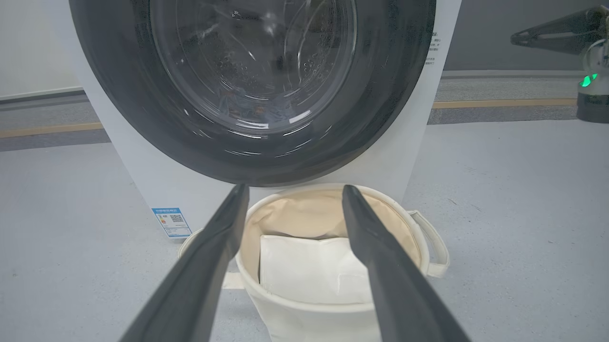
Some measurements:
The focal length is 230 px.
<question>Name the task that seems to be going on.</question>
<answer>Doing laundry</answer>
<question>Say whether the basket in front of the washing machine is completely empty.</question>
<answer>No, there is something white inside it.</answer>
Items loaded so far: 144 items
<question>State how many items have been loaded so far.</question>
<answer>144 items</answer>
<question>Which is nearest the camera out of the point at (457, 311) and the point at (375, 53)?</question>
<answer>point at (375, 53)</answer>
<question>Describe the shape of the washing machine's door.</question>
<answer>Round</answer>
